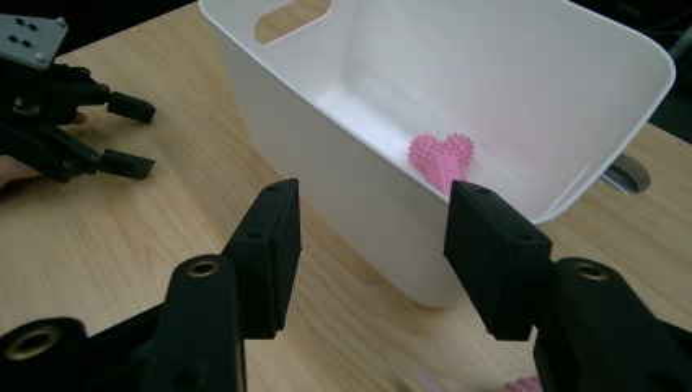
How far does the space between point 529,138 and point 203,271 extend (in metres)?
0.296

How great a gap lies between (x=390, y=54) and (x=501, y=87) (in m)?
0.119

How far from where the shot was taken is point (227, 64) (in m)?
0.240

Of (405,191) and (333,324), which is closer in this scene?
(405,191)

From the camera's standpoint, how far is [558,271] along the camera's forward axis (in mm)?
68

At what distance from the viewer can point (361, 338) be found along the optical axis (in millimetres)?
255

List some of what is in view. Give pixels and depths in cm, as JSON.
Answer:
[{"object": "pink toy", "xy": [441, 157], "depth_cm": 30.2}]

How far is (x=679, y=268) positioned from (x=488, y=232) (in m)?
0.313

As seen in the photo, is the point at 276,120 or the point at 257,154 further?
the point at 257,154

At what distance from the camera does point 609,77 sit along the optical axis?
0.226 metres

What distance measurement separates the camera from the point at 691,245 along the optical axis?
294 mm

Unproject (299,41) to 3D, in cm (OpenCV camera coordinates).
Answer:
(-4.2, -14.0, 32.1)

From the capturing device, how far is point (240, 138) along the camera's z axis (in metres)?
0.362

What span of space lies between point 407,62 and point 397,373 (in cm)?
27.7

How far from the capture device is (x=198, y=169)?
0.341 m

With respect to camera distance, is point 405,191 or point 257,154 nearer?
point 405,191

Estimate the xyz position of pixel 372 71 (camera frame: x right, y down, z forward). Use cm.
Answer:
(3.0, -13.5, 38.3)

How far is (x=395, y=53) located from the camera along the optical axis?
0.353 metres
